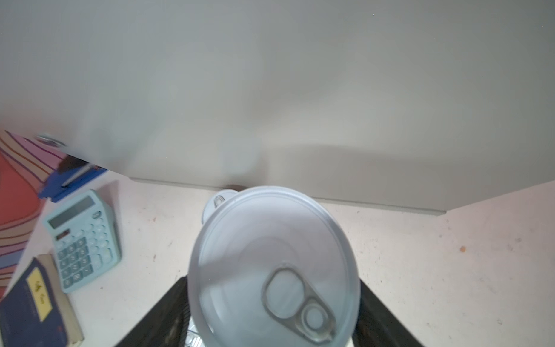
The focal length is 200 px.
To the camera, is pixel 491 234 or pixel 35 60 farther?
pixel 491 234

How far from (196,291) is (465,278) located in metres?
0.336

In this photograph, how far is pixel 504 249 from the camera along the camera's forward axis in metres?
0.267

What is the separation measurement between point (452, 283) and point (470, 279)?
0.070ft

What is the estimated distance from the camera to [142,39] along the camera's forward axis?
0.272 feet

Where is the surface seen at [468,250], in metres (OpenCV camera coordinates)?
(0.248, 0.095, 0.273)

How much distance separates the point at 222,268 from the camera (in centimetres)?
8.7

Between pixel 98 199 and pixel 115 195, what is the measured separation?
0.035 meters

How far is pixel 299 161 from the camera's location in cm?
18.6

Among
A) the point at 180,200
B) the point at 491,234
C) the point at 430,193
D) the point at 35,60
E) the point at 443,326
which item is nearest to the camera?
the point at 35,60

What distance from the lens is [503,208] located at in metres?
0.281

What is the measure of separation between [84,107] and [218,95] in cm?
11.8

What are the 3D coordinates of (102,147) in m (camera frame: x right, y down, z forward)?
(-0.207, -0.029, 0.228)

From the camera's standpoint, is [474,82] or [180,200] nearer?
[474,82]

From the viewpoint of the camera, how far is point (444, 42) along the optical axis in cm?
7.0

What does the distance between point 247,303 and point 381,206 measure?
10.37 inches

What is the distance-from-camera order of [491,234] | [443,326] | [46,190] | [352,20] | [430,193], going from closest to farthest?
[352,20]
[430,193]
[443,326]
[491,234]
[46,190]

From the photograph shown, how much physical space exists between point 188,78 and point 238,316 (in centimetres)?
10.8

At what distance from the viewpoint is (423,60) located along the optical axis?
0.253 feet

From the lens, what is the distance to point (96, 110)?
147 millimetres

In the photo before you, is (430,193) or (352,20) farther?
(430,193)

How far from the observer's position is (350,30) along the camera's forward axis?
70mm

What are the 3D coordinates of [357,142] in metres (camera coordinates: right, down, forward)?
(0.054, -0.020, 0.139)
